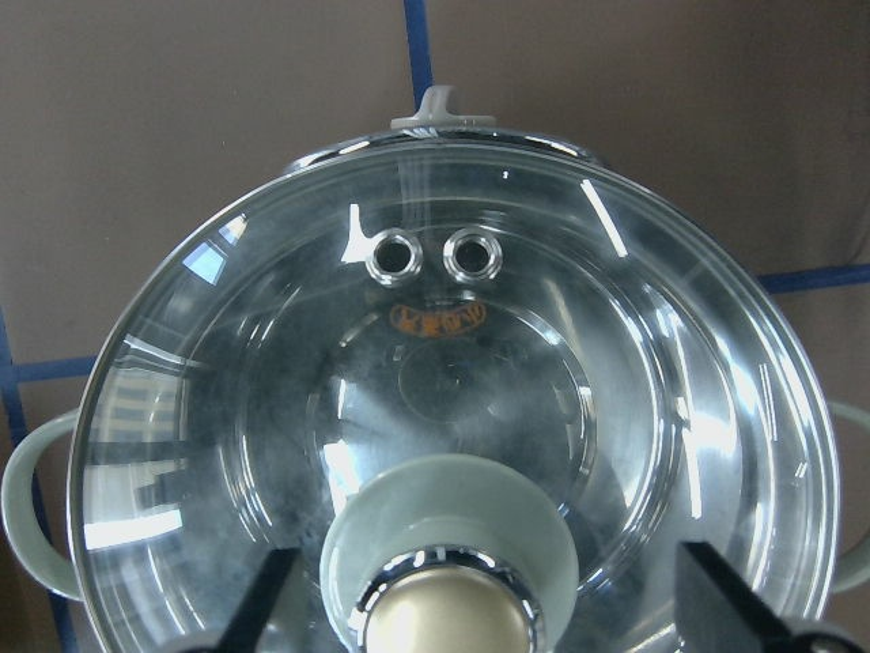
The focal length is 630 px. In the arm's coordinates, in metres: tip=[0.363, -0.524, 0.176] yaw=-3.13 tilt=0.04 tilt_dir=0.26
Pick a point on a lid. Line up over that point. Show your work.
Lid: at (647, 373)
Spot straight below the gripper: (485, 558)
Gap right in the picture ≈ 0.062 m
Gap up in the picture ≈ 0.033 m
Picture right, in the arm's axes = (cos(yaw), sin(yaw)) = (cos(-3.13), sin(-3.13)) = (-1.000, -0.012)
Picture up, in the arm's axes = (-sin(yaw), cos(yaw)) = (0.012, -1.000)
Move = gap right × picture right + gap up × picture up = 0.062 × (-1.000, -0.012) + 0.033 × (0.012, -1.000) = (-0.062, -0.034) m
Target = tip + move = (0.363, -0.524) + (-0.062, -0.034) = (0.301, -0.558) m
Length of the move = √((-0.062)² + (-0.034)²) = 0.071 m
Lined up before moving (within 0.02 m)? 0.071 ≥ 0.02, so no
